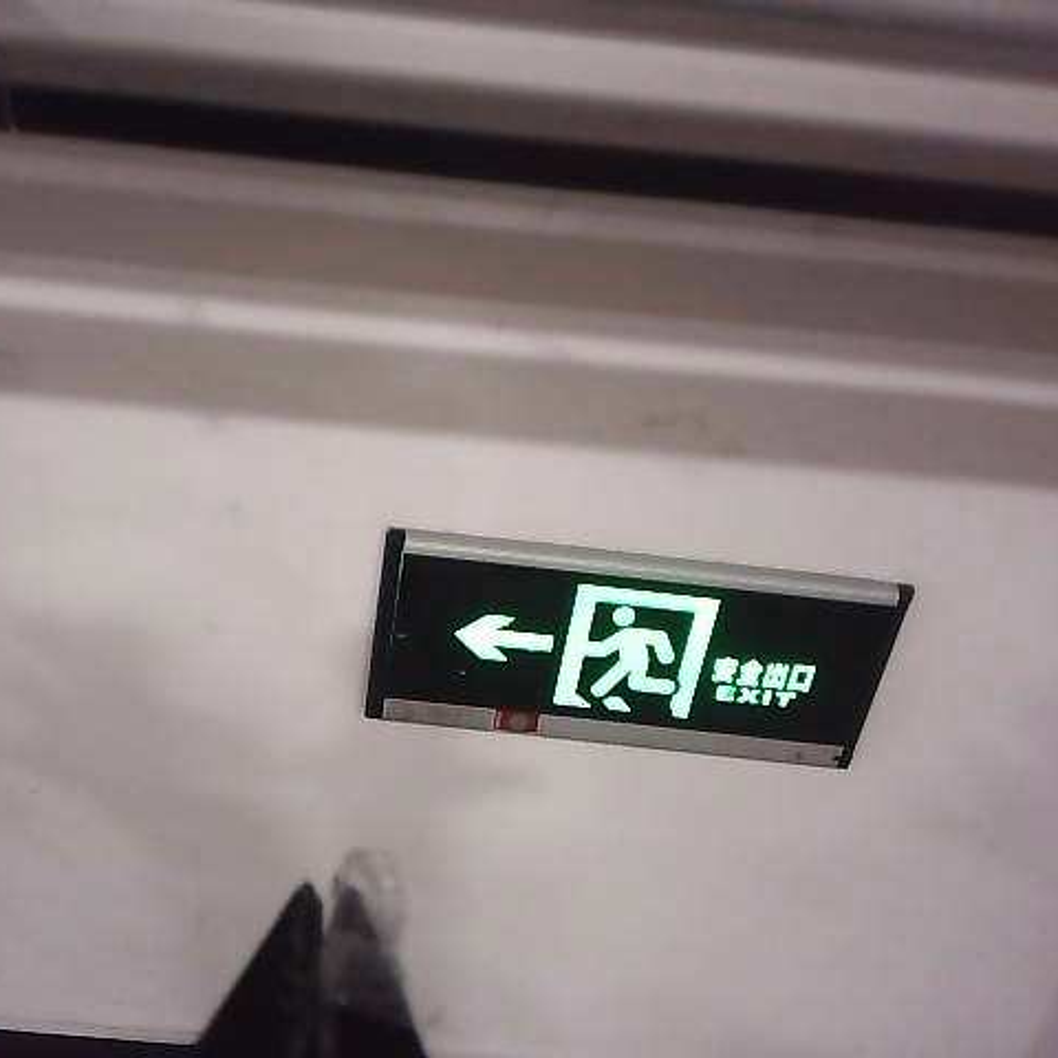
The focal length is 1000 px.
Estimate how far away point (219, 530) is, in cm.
70.7
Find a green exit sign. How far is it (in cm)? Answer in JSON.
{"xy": [499, 633], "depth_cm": 73.7}
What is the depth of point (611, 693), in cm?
75.8
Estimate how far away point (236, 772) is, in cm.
79.3
